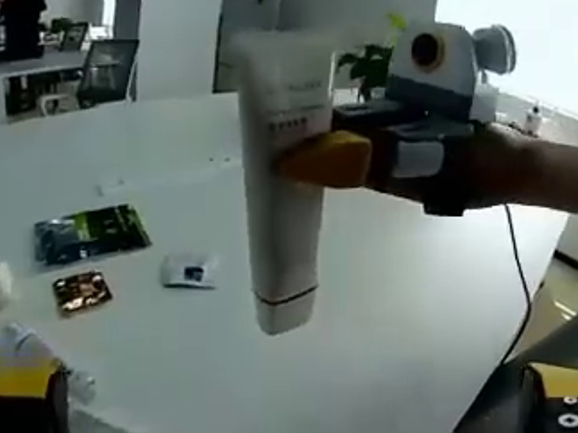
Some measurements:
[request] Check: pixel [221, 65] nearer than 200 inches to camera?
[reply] Yes.
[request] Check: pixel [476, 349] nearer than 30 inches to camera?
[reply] Yes.
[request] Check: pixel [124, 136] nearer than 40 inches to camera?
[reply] Yes.
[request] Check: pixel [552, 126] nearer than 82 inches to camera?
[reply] Yes.
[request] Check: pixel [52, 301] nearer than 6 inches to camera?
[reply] No.
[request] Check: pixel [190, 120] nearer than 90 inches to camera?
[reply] Yes.
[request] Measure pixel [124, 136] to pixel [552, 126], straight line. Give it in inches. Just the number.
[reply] 66.0
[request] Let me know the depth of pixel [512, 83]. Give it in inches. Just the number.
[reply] 79.3
